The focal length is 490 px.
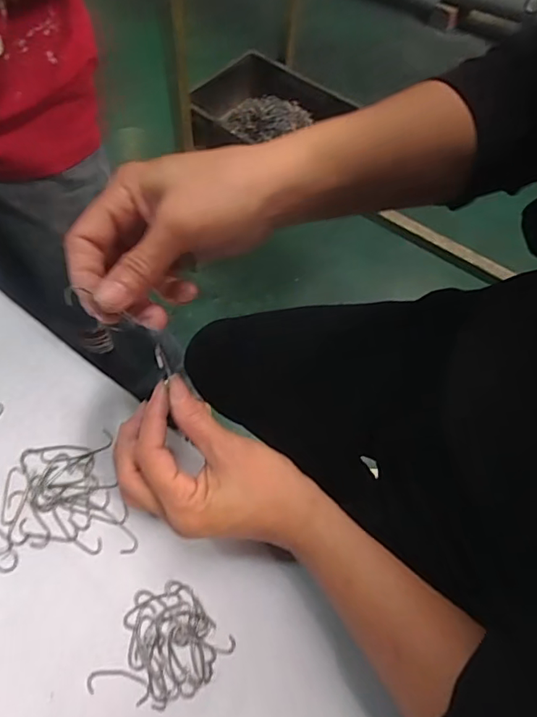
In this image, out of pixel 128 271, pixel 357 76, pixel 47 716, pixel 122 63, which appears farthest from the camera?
pixel 357 76

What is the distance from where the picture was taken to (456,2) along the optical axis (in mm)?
2014

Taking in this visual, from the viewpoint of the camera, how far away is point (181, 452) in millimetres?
343

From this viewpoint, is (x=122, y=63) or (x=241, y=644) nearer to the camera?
(x=241, y=644)

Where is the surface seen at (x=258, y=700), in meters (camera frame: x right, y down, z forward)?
(-0.008, 0.190, 0.283)

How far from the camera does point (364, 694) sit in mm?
282

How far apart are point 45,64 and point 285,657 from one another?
22.31 inches

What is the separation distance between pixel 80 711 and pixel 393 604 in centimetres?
18.4

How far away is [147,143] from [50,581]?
177.7 centimetres

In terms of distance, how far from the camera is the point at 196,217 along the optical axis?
22.6cm

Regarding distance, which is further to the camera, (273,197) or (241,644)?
(241,644)

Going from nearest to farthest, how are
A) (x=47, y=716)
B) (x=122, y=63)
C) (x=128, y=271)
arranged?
(x=128, y=271) < (x=47, y=716) < (x=122, y=63)

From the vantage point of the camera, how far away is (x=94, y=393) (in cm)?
36.2

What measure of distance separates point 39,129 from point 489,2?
2150 mm

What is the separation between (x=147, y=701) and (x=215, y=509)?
118 millimetres

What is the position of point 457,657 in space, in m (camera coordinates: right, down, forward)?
(0.088, 0.142, 0.251)

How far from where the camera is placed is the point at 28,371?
36.8 cm

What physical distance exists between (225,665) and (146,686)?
0.046 meters

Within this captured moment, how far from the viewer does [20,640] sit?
0.941 ft

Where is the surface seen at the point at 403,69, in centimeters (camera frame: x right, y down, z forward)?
(51.5, -113.6, 196.7)

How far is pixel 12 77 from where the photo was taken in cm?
46.8

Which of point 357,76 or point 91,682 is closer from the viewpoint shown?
point 91,682

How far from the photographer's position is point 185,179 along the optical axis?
232 mm
